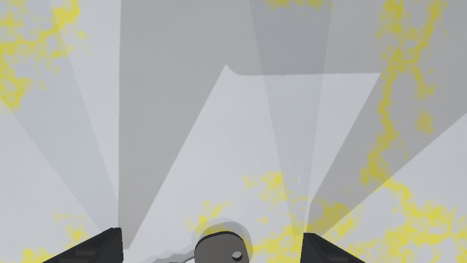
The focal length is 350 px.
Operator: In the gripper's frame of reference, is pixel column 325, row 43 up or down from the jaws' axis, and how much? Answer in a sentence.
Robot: Jog 7.1 cm up.
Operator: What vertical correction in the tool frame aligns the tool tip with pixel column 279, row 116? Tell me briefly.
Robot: Looks like 4.6 cm up.
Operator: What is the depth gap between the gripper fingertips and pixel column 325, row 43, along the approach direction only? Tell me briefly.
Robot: About 1.8 cm.
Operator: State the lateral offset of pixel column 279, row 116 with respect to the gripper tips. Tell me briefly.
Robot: About 2.4 cm to the right, I think.
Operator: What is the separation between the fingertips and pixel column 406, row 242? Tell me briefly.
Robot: About 7.7 cm from pixel column 406, row 242.
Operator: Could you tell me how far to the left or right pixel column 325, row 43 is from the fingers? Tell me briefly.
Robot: 4.0 cm to the right, approximately.
